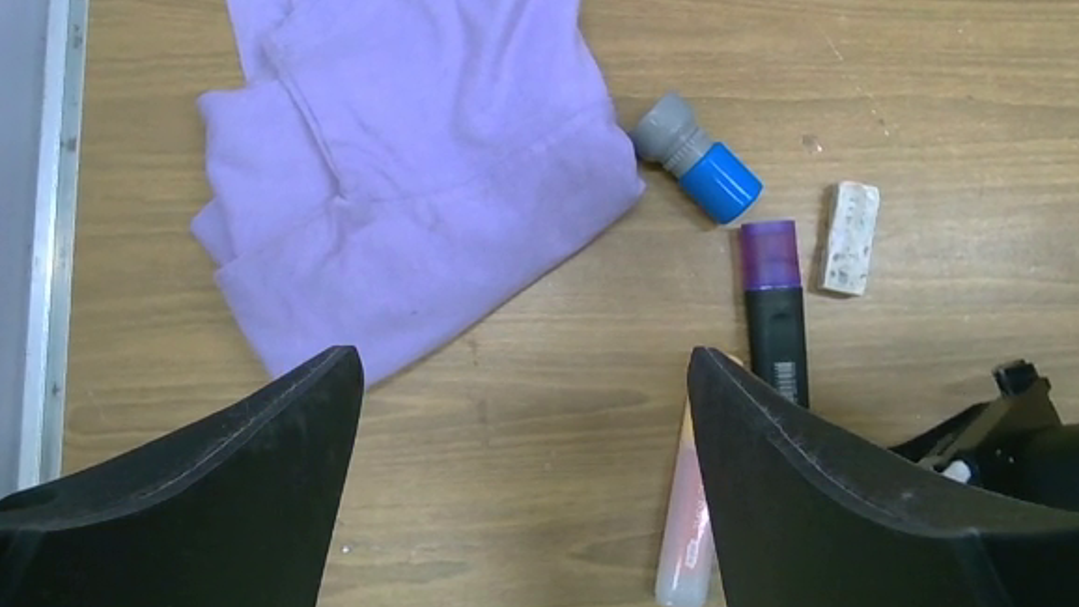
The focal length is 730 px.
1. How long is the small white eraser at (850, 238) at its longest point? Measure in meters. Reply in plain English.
Measured along its longest side, the small white eraser at (850, 238) is about 0.057 meters.
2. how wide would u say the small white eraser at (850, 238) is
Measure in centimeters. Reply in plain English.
The physical width of the small white eraser at (850, 238) comes out to 2.4 centimeters.
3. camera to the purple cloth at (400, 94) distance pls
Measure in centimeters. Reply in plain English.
Looking through the camera, the purple cloth at (400, 94) is about 32.9 centimeters away.
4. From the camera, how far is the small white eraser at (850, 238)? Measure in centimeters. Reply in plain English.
In camera coordinates, the small white eraser at (850, 238) has a depth of 35.1 centimeters.
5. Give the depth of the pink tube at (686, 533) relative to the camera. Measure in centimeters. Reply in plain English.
The pink tube at (686, 533) lies at roughly 33.1 centimeters from the camera.
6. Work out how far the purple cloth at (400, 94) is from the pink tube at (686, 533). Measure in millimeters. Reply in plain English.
The pink tube at (686, 533) lies at a distance from the purple cloth at (400, 94) of about 237 millimeters.
